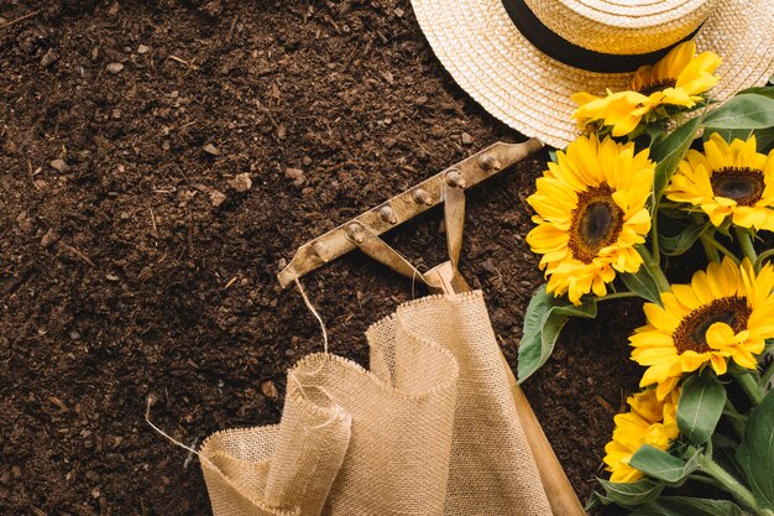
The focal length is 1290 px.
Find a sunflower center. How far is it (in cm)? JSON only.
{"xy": [595, 223], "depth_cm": 117.0}
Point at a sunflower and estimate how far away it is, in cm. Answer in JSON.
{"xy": [591, 215], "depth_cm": 117.3}
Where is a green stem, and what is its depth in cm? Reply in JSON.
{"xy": [655, 234], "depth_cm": 118.5}
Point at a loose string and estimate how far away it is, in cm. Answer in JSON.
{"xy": [313, 312], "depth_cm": 122.8}
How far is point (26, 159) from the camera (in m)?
1.253
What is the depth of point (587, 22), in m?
1.142
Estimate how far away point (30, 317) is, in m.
1.239
